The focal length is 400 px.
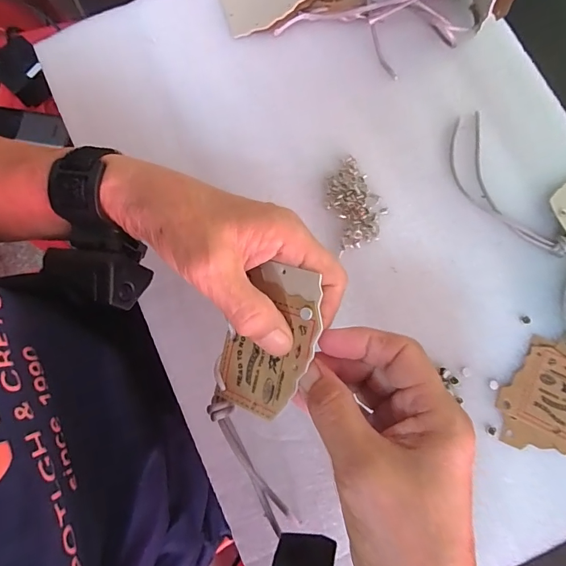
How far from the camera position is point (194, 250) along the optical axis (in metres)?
0.196

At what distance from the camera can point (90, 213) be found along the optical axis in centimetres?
22.7

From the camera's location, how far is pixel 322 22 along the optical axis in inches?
12.98

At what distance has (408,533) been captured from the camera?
17.0 cm

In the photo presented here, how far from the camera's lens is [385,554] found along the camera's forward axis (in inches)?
6.78

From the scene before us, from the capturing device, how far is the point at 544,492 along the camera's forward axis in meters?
0.296

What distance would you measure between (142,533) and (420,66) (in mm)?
418

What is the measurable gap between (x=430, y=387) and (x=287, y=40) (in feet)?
0.981

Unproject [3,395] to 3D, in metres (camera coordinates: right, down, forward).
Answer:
(-0.137, 0.054, 0.195)

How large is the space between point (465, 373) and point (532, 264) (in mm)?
96

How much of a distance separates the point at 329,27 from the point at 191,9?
12.1 cm

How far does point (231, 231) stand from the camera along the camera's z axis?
20.3 cm

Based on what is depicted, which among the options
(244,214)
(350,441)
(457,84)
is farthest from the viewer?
(457,84)

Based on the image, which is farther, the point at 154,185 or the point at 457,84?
the point at 457,84

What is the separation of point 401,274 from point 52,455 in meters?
0.251

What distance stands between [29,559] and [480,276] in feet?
1.019

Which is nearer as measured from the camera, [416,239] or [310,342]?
[310,342]

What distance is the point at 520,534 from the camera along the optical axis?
0.294m

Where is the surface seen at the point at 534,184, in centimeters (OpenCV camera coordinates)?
(19.3, -7.8, 31.5)

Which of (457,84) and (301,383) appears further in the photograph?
(457,84)

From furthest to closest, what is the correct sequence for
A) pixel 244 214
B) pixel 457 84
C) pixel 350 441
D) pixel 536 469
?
pixel 457 84, pixel 536 469, pixel 244 214, pixel 350 441

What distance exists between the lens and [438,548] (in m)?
0.171

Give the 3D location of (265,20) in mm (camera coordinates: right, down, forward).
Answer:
(-15, -222, 323)
